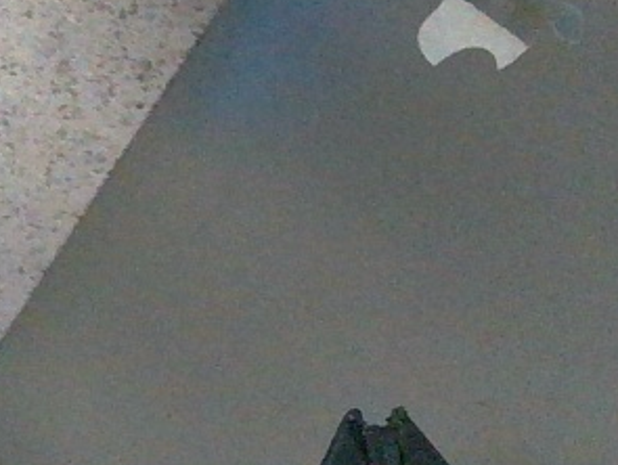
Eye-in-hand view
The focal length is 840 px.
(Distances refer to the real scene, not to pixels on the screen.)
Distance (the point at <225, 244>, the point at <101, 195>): 0.041 m
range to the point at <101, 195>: 0.232 m
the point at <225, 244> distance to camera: 0.218 m
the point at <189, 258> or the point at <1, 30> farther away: the point at <1, 30>
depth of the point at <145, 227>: 0.225 m
